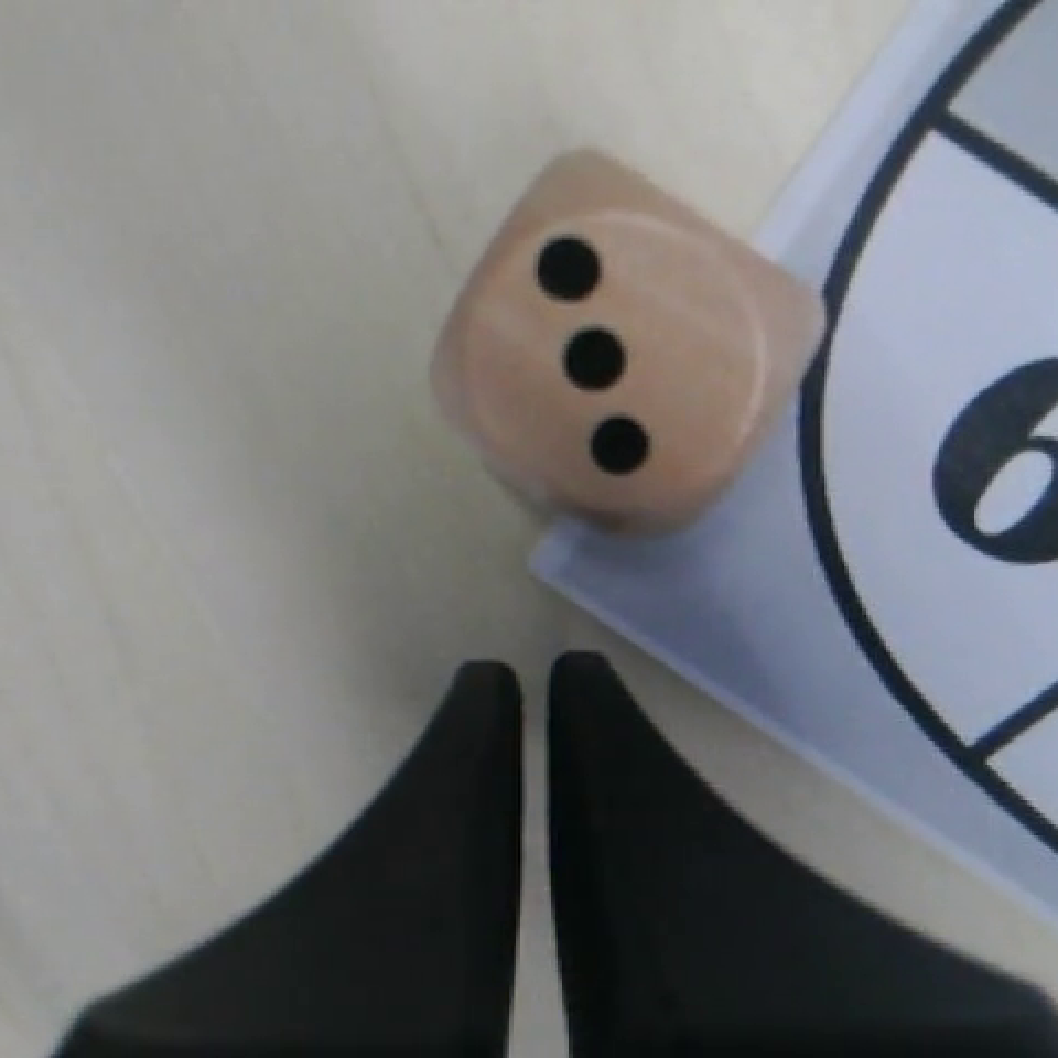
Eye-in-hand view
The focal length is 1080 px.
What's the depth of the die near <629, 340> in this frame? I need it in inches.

Roughly 3.8 in.

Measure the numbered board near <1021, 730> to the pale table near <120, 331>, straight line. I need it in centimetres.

My estimate is 11.7 cm.

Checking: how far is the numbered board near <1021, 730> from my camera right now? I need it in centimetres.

It's 12.7 cm away.

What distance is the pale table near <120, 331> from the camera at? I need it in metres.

I'd say 0.133 m.

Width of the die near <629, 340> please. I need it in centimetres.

Just about 3.0 cm.

